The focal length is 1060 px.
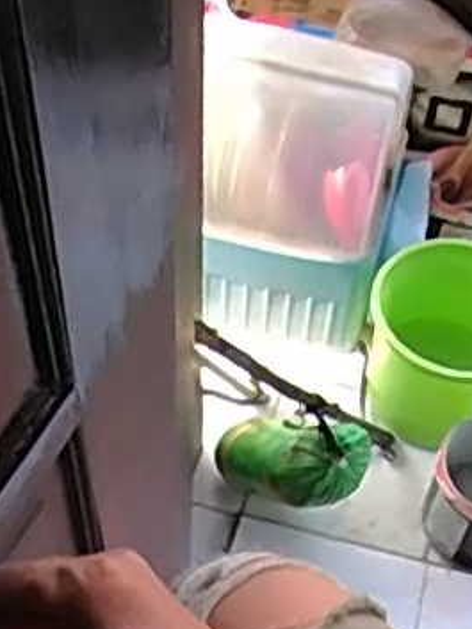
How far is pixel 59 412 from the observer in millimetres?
542

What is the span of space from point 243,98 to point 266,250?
24.4cm

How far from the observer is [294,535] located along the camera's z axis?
5.114 feet

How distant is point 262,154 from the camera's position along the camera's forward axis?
1.662 metres

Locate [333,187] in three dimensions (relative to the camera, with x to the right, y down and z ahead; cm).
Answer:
(15.6, -20.0, 169.3)

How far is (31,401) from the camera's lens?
0.524 metres

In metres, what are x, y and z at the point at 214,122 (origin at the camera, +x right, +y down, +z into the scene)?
(-0.033, -0.296, 1.653)

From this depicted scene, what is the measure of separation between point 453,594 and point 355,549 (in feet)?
0.517

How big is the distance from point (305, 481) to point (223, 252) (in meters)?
0.502

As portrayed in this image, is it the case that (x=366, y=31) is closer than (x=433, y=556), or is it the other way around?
(x=433, y=556)

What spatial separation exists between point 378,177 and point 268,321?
31.3 centimetres

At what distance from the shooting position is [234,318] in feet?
5.988

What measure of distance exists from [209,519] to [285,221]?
0.478 metres

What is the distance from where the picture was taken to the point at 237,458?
160.0cm

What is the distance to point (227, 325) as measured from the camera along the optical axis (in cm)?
183.6

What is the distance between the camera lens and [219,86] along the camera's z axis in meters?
1.628

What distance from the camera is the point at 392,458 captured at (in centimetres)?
170.8

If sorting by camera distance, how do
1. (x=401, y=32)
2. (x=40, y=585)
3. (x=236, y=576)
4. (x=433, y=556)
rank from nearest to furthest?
(x=40, y=585)
(x=236, y=576)
(x=433, y=556)
(x=401, y=32)

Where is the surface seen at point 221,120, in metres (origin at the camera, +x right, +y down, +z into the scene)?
(-0.022, -0.297, 1.646)

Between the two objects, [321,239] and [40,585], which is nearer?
[40,585]

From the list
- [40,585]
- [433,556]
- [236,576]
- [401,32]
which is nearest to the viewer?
[40,585]

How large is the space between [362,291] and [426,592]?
49.4cm

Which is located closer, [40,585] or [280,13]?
[40,585]
